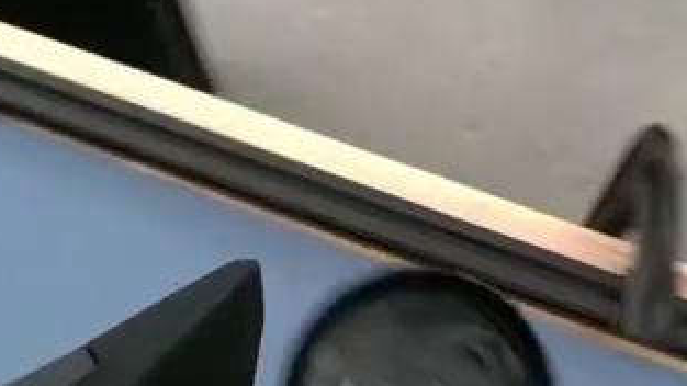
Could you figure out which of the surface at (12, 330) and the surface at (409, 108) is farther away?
surface at (409, 108)

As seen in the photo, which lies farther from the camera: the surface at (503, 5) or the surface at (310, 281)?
surface at (503, 5)

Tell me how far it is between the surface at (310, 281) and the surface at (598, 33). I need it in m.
1.19

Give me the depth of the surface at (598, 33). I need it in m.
1.33

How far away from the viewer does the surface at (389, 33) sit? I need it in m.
1.42

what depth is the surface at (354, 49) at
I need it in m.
1.41

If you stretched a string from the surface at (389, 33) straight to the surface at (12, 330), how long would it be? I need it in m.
1.18

